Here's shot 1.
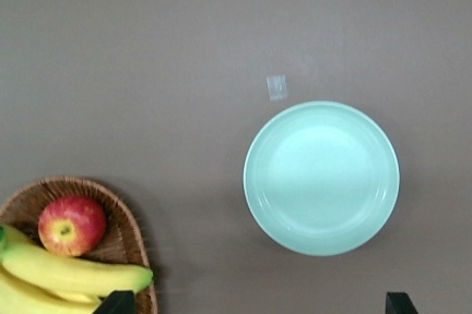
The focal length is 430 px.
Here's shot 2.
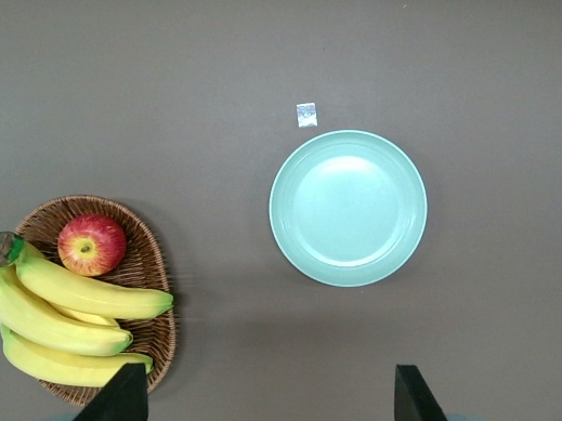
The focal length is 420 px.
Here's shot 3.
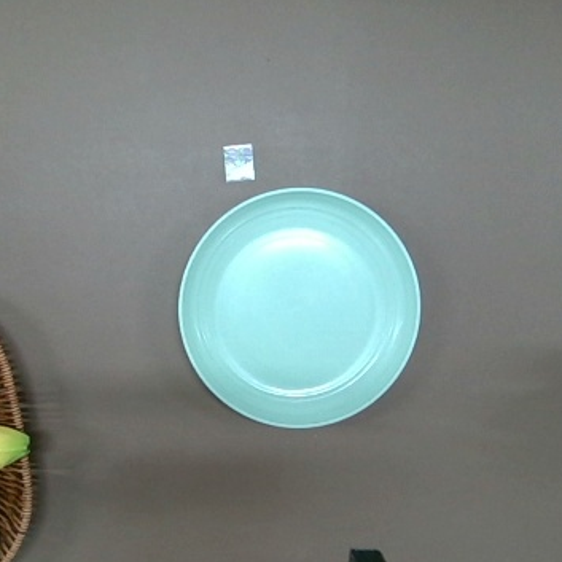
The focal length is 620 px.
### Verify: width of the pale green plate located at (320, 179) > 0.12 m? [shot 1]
yes

